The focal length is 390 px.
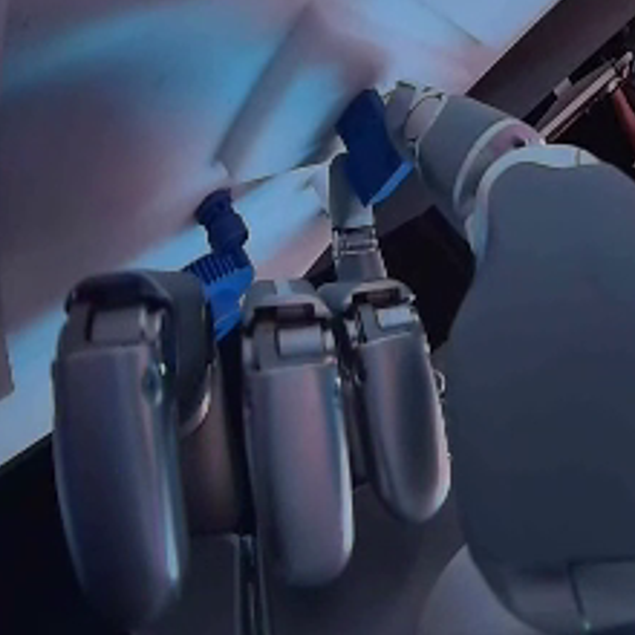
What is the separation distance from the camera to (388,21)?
0.101 meters

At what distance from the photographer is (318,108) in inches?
4.51

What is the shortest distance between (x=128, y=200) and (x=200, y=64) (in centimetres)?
3.9

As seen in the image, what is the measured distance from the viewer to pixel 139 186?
0.102m

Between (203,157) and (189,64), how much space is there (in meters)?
0.034

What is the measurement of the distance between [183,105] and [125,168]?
19 mm

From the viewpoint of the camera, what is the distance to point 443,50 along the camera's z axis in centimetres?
13.5

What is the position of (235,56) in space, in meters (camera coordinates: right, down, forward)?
(-0.022, -0.047, 0.085)

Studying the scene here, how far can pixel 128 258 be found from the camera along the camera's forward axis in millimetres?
128

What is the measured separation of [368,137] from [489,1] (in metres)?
0.061

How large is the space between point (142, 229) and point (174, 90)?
0.158ft

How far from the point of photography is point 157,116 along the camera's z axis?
0.279 ft

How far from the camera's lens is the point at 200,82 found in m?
0.085

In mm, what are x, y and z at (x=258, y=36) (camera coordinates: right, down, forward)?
(-17, -51, 83)

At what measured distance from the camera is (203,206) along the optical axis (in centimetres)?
13.4

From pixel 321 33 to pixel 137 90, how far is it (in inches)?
1.78

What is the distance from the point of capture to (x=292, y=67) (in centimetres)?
9.3

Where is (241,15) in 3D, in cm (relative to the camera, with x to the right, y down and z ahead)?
(-2.0, -5.0, 7.5)
